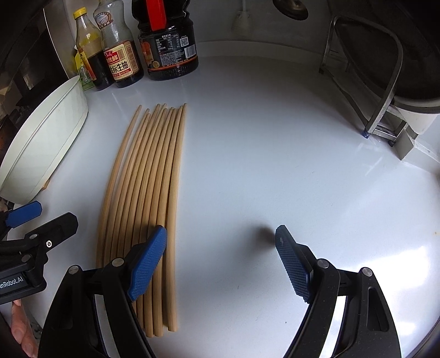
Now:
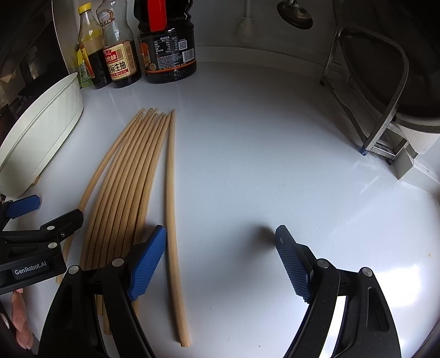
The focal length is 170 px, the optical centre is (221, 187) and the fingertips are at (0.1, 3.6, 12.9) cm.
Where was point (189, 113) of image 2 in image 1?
[195, 108]
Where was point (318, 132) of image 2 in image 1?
[320, 119]
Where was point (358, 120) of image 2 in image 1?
[358, 105]
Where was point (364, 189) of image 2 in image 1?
[368, 172]
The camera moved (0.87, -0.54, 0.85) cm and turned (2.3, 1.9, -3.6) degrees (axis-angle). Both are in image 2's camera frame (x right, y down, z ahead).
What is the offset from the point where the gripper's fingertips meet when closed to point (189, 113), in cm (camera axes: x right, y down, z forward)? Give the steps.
Same point in image 1: (195, 108)
Lens distortion: small
With the camera's turn undone = (195, 108) rotated by (-2.3, -1.9, 3.6) degrees = (194, 114)
Disparity in x = 194 - 189 = 5 px, too small to triangulate
Depth by eye ≈ 19.5 cm
Right of the camera ≈ -4.0 cm
Down from the camera ≈ -9.3 cm
From the fingertips = (right, down, depth) - fingertips = (-4.0, -9.3, 19.5) - (0.1, 3.6, 12.9) = (-4.1, -12.9, 6.6) cm
Between the fingers? no
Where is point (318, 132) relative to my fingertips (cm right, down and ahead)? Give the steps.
Same point in image 1: (320, 119)
Lens distortion: too large to triangulate
Depth by eye ≈ 18.4 cm
Right of the camera ≈ 12.5 cm
Down from the camera ≈ -7.1 cm
From the fingertips = (right, down, depth) - fingertips = (12.5, -7.1, 18.4) - (0.1, 3.6, 12.9) = (12.4, -10.7, 5.5) cm
Between the fingers? no
